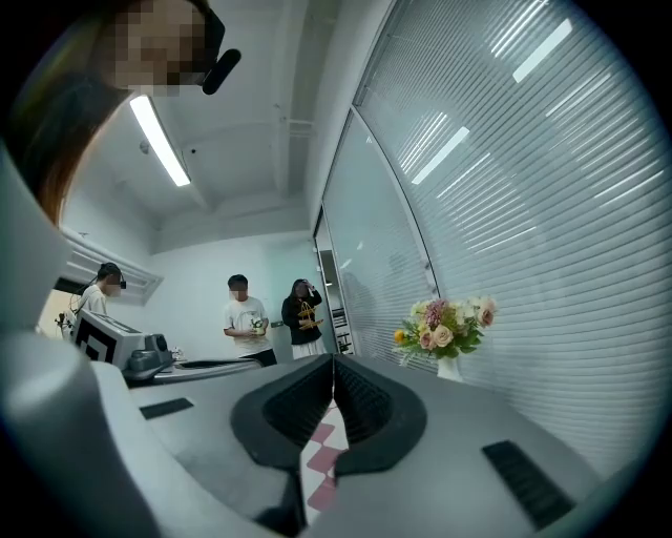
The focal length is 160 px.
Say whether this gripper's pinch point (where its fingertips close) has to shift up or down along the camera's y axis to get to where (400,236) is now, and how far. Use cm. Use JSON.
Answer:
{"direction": "up", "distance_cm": 22.9}

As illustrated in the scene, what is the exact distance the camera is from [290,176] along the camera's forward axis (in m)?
2.488

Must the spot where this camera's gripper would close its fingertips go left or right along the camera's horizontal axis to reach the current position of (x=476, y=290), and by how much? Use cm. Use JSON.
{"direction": "right", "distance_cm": 42.7}

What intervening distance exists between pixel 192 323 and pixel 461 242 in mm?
3029

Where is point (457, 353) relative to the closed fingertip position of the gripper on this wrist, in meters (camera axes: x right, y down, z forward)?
(0.268, 0.116, 0.166)

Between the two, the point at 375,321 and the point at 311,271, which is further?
the point at 311,271

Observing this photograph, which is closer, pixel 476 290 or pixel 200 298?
pixel 476 290

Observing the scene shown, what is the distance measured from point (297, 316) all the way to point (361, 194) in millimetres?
1541

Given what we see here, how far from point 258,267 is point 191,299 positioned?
3.929 ft

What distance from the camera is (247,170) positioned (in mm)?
2110

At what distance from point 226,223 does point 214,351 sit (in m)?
2.072

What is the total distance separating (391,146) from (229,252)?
8.436 ft

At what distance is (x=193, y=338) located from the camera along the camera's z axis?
180.1 cm

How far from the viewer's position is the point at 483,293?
36.2cm

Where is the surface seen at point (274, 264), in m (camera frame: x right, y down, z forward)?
(-0.955, -0.170, 2.381)

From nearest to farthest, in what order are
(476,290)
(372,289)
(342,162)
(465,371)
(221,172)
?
(476,290) < (465,371) < (372,289) < (342,162) < (221,172)

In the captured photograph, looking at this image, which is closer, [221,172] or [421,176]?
[421,176]

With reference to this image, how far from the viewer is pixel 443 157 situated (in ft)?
1.294

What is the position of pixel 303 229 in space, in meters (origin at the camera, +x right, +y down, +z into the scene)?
(-0.549, -0.785, 2.645)

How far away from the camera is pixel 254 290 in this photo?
7.259ft

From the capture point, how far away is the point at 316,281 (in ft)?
8.107

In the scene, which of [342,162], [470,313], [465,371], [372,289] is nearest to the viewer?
[470,313]

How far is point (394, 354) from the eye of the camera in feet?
2.758

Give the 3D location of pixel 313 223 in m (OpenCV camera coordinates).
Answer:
(-0.348, -0.806, 2.382)

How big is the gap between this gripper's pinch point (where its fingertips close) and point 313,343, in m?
2.030

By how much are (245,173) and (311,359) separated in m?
3.057

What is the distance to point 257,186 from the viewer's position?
2.492 metres
